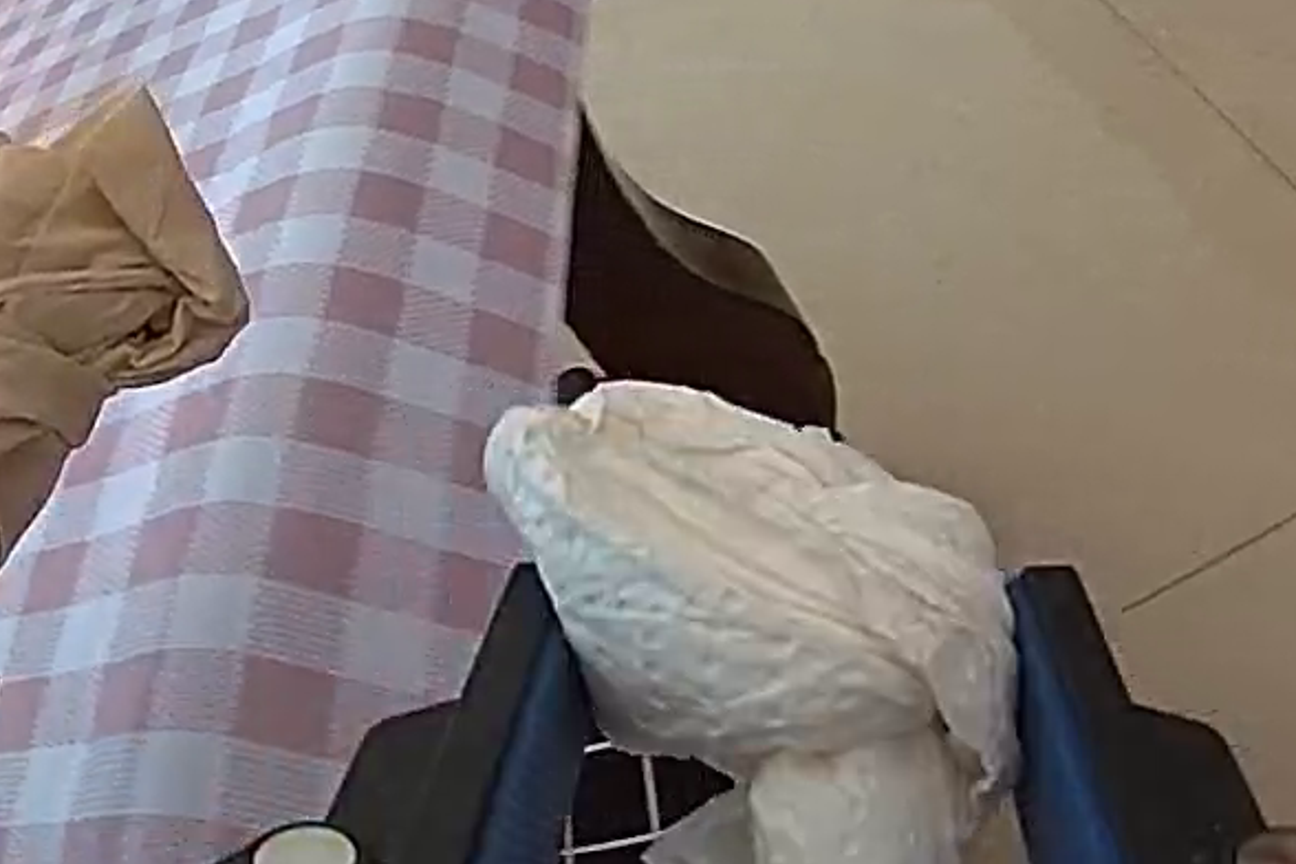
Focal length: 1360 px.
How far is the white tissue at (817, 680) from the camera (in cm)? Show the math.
Actual size ≈ 3.0 cm
Endpoints: (655, 751), (1003, 601)
Size in pixels = √((1003 - 655)² + (751 - 601)²) = 379 px
Depth = focal length · actual size / size in pixels = 1360 · 3.0 / 379 = 10.8 cm
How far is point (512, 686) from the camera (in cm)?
9.6
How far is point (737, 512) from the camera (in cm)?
10.5
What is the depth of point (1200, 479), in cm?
67.6
